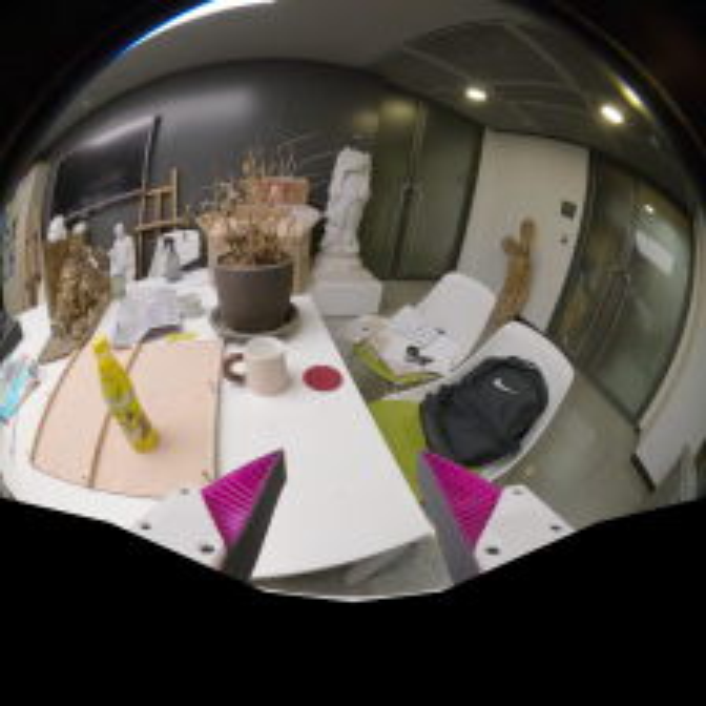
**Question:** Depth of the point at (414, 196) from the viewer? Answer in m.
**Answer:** It's roughly 3.029 metres from the lens.

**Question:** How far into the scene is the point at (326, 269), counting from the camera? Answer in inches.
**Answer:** 95.6 inches from the camera.

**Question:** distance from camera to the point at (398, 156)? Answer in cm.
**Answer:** It's 264.3 centimetres away.

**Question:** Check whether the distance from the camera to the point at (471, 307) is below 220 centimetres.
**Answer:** Yes.

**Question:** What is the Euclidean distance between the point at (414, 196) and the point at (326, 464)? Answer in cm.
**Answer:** My estimate is 345.9 centimetres.

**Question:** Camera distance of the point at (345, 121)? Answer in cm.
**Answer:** It's 208.9 centimetres away.

